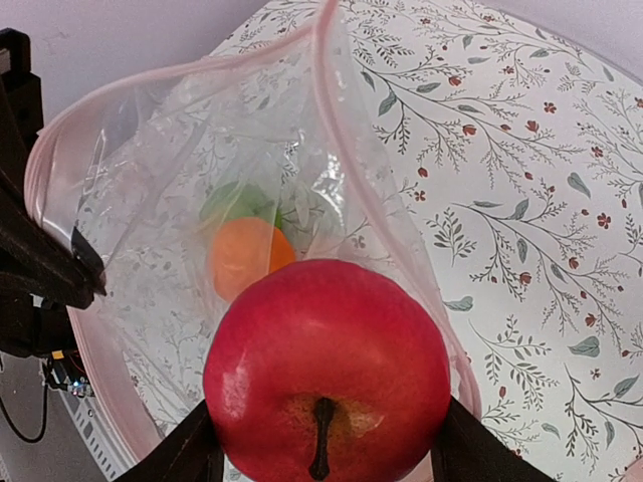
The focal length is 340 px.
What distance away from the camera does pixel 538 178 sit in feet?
0.96

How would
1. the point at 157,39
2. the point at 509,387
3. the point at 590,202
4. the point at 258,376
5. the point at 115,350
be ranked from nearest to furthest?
the point at 258,376 → the point at 509,387 → the point at 590,202 → the point at 115,350 → the point at 157,39

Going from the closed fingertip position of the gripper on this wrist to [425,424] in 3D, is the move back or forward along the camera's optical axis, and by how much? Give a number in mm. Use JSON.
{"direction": "back", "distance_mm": 19}

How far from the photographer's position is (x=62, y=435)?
1.161 feet

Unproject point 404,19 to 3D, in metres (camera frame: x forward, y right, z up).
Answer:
(0.411, 0.116, 0.314)

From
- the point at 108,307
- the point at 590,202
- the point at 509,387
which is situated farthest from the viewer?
the point at 108,307

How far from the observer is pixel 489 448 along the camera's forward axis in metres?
0.06

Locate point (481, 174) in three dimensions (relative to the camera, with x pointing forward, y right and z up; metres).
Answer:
(0.312, 0.158, 0.065)

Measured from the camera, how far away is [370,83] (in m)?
0.39

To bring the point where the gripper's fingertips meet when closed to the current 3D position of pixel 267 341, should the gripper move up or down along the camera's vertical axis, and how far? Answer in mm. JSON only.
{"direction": "up", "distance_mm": 29}

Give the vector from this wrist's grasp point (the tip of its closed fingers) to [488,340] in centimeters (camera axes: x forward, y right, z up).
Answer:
(17.0, 14.2, -3.5)

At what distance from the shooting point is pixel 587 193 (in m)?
0.27

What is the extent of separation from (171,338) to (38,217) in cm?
32.6

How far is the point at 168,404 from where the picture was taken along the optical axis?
32.6cm

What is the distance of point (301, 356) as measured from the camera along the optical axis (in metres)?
0.07

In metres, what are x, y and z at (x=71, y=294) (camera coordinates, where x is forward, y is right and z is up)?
(0.072, -0.066, -0.015)

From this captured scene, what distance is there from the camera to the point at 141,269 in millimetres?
396

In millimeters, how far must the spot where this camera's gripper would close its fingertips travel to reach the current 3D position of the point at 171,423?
320

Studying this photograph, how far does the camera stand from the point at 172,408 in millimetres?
323

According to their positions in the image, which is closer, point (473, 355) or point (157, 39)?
point (473, 355)

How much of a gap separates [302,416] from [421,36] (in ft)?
1.53

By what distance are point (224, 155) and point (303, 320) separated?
14.50 inches

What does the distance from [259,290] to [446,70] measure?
0.39 m

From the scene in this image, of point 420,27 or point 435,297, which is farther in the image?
point 420,27

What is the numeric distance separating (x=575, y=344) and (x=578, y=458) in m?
0.11

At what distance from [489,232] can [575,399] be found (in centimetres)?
17.6

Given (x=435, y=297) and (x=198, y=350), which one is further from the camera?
(x=198, y=350)
